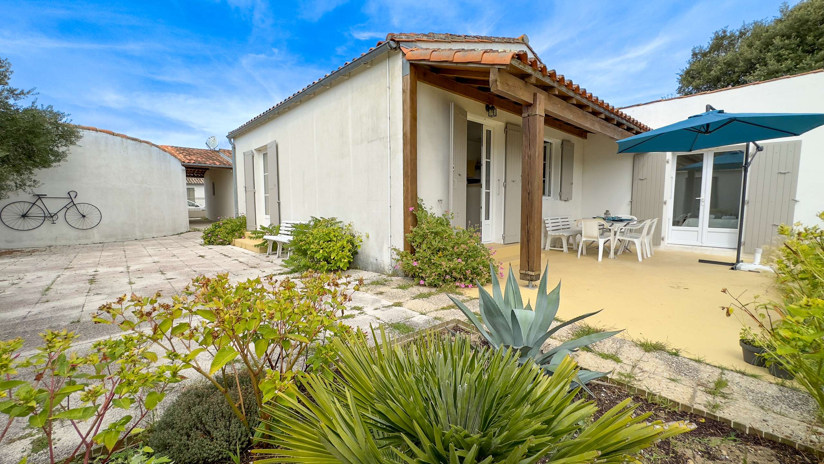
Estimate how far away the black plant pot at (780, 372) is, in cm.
179.9
